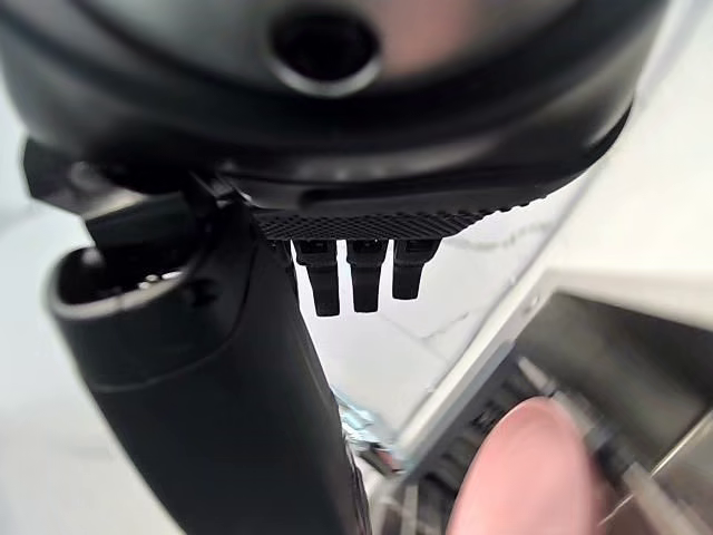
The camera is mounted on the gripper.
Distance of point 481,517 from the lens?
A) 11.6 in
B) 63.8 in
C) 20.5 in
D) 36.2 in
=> A)
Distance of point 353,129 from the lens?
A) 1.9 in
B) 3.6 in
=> A)
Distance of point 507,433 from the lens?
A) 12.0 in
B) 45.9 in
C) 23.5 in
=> A)
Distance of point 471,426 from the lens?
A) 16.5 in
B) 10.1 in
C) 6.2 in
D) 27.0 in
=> A)
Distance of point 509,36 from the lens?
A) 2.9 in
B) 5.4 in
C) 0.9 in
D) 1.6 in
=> D)
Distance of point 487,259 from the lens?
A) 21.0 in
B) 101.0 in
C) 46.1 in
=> A)
